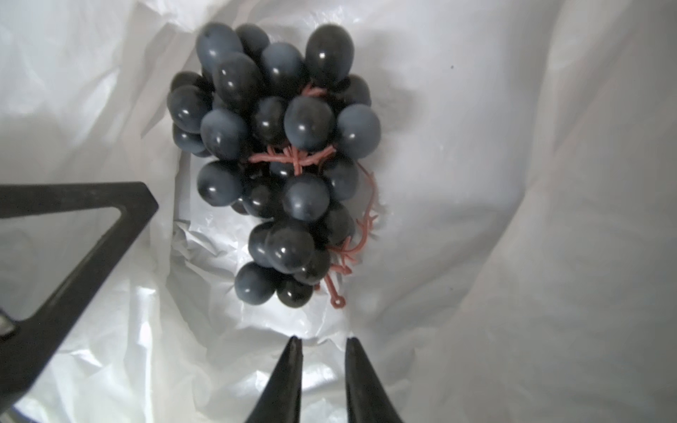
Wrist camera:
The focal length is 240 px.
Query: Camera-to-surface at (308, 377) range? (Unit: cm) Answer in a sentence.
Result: Seen from the camera, the surface at (308, 377) lies at a depth of 13.3 cm.
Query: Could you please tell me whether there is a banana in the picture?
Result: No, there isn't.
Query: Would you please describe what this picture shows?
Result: A bunch of dark, shiny grapes with reddish stems rests on crinkled white plastic, with dark gripper parts at the edges of the view.
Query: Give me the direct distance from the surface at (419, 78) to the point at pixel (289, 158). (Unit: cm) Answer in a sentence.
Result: The straight-line distance between the surface at (419, 78) and the point at pixel (289, 158) is 7.7 cm.
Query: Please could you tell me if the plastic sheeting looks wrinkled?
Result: Yes, the plastic sheeting has visible wrinkles and folds.
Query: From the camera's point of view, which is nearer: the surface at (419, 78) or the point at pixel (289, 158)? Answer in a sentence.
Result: Checking the surface at (419, 78) against the point at pixel (289, 158), the one with less depth is the point at pixel (289, 158).
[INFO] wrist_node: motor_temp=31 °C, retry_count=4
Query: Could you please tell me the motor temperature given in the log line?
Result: 31 °C
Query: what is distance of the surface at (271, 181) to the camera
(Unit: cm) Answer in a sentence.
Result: Relative to the camera, the surface at (271, 181) sits at a depth of 10.3 cm.
